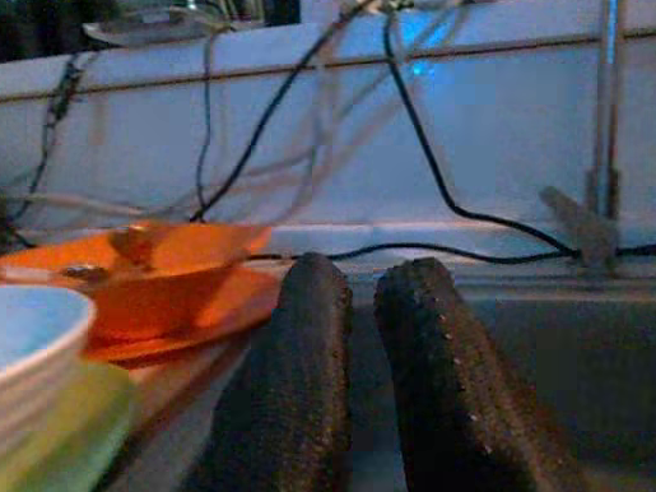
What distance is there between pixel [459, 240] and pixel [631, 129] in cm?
Roughly 17.2 cm.

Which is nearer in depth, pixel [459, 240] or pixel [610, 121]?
Pixel [610, 121].

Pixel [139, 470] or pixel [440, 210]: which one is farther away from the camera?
Pixel [440, 210].

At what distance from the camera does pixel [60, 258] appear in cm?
Roughly 42.3 cm.

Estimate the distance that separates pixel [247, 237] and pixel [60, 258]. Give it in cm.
Roughly 16.0 cm.

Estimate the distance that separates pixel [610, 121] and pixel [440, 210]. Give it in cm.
Roughly 15.8 cm.

